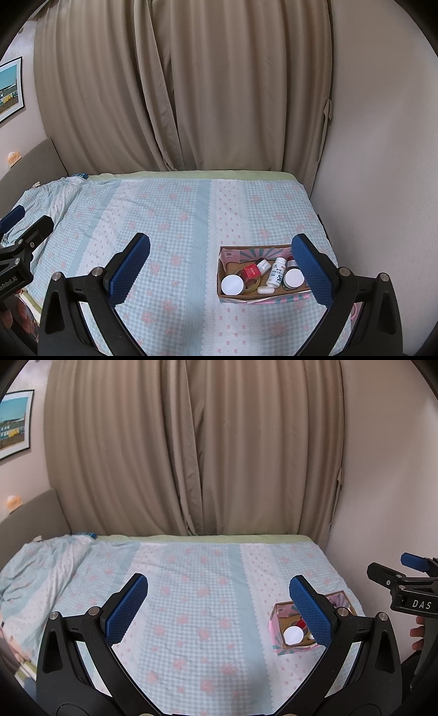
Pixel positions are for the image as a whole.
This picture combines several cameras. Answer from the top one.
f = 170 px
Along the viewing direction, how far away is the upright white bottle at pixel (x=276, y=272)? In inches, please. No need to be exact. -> 18 inches.
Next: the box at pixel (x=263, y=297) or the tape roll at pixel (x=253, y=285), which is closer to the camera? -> The box.
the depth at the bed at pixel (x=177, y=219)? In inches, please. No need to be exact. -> 28 inches.
